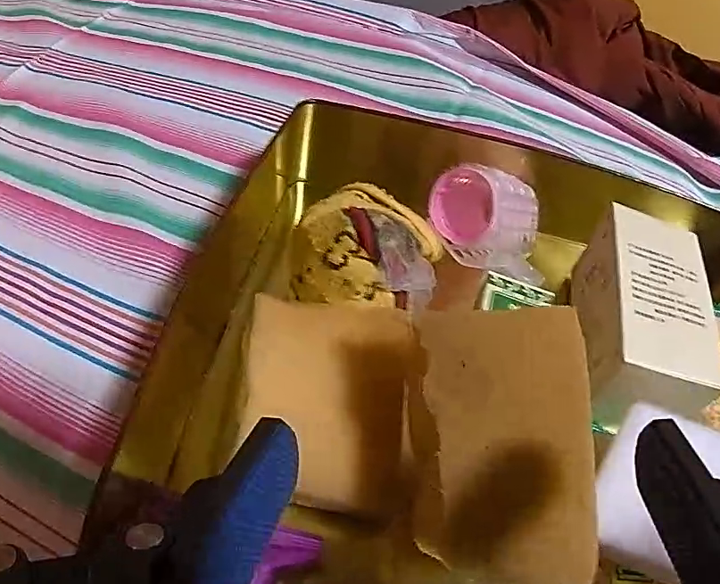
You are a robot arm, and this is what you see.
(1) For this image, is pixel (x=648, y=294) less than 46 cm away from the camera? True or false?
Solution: True
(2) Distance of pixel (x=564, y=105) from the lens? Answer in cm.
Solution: 40.5 cm
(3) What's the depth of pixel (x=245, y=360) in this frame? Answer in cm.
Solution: 17.0 cm
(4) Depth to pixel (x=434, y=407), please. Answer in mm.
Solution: 136 mm
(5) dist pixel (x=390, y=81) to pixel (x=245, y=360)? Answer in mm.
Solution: 273 mm
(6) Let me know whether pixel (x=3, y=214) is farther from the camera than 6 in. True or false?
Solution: True
